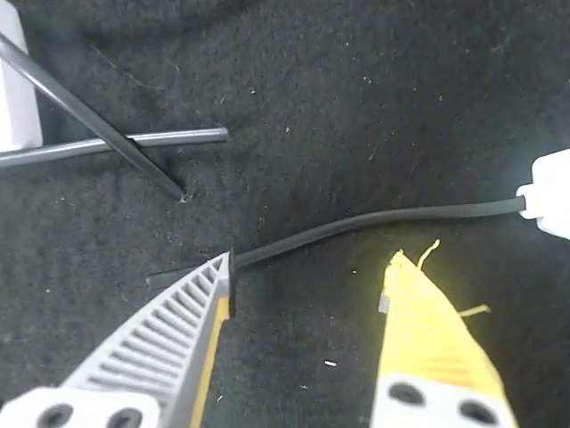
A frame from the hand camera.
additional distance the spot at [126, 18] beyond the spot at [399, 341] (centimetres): 5.2
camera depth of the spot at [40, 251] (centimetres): 14.5
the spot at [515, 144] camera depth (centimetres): 15.1
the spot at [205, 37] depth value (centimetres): 14.5
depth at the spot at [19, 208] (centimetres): 14.5
